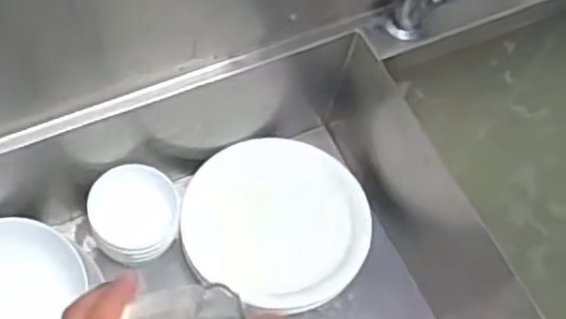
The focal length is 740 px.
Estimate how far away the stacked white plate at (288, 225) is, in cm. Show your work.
Opposite edges: (179, 225), (373, 227)
True size ≈ 24.1 cm
Size in the image = √((373 - 179)² + (227 - 225)²) = 194 px
Depth = focal length · true size / size in the image = 740 · 24.1 / 194 = 91.9 cm
